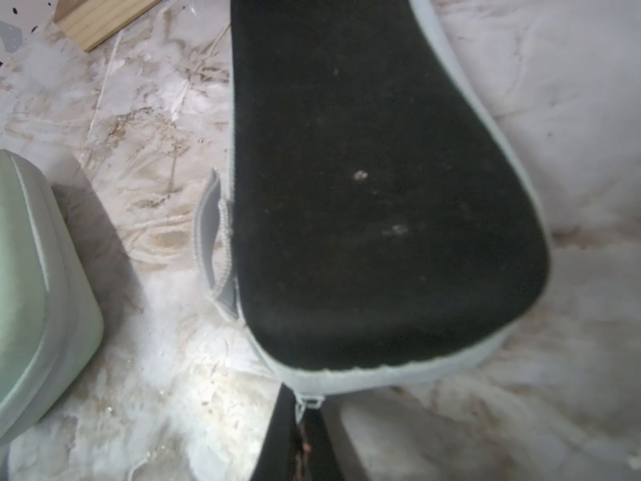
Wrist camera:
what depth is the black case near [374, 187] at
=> 9.3cm.
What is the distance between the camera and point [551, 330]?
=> 8.8cm.
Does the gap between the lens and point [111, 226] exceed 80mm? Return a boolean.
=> True
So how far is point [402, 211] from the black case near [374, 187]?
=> 1.2cm.
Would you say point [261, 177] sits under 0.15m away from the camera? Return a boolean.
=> True
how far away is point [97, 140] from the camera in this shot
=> 19.4cm.
